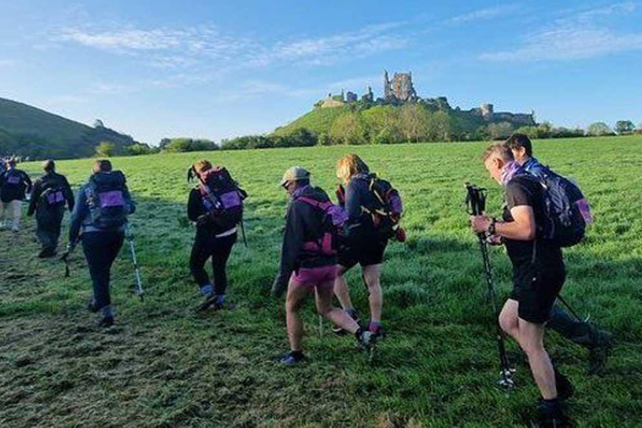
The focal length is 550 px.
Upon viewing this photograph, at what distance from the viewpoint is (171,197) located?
2648 centimetres

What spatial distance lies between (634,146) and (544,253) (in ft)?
173

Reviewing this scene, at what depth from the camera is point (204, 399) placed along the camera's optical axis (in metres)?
5.98

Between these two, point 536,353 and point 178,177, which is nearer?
point 536,353

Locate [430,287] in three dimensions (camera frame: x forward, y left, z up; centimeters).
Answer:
(951, -188, -127)

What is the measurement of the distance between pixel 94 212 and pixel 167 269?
4.05 meters

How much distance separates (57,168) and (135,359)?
2298 inches

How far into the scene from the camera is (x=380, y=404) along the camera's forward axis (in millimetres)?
5680

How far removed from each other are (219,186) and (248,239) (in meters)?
6.57

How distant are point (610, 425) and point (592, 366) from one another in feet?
4.09

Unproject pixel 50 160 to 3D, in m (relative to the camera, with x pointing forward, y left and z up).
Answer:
(14.12, 6.89, 1.35)

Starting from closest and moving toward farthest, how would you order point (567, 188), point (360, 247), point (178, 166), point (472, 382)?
point (567, 188), point (472, 382), point (360, 247), point (178, 166)

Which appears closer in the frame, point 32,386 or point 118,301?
point 32,386

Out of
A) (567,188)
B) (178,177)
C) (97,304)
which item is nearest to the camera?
(567,188)

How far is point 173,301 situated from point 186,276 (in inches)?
64.5

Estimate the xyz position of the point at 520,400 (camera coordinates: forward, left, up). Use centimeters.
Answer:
(550, -198, -185)

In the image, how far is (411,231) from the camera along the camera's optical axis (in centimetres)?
1472

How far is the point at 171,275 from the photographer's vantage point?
11797 mm

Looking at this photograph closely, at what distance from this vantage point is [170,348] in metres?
7.54

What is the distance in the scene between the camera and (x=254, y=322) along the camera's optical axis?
8.59 m

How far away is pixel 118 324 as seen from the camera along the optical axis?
28.7ft

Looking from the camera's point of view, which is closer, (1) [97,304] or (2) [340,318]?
(2) [340,318]

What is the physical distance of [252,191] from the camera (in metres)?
26.8
